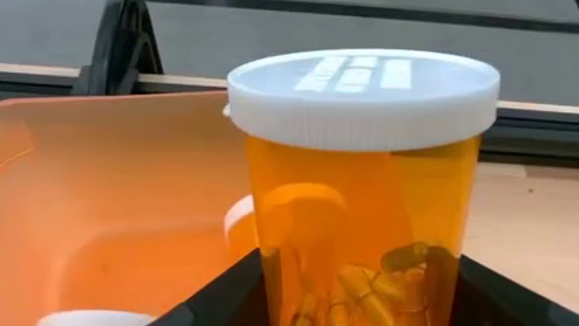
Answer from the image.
What's the length of the vector from the spot at pixel [170, 299] to the spot at pixel [563, 29]? [inches] No need to be exact. Answer: That's roughly 83in.
What's the length of the vector from the spot at pixel [84, 280] to the spot at pixel [323, 322]? [inches] No need to be exact. Answer: That's roughly 5in.
What's the length of the vector from the spot at pixel [13, 21] to the spot at pixel [165, 233]? [inches] No need to be exact. Answer: That's roughly 70in.
From where this photo was taken, how far away is the spot at pixel [563, 29]? [inches] No need to be exact. Answer: Depth: 71in.
Checking: how far is the spot at pixel [165, 233] from my camera right now? [inches] No need to be exact. Answer: It's 8in away.
How far back from the lens is the spot at pixel [96, 304]? [inches] No need to be exact. Answer: 7in, roughly.
What is the depth value of the spot at pixel [170, 299]? [inches] No need to be exact. Answer: The spot at pixel [170, 299] sits about 7in away.
How far into the scene is the spot at pixel [323, 322], counting from the camera? [inches] No need to be exact. Answer: I'd estimate 3in.
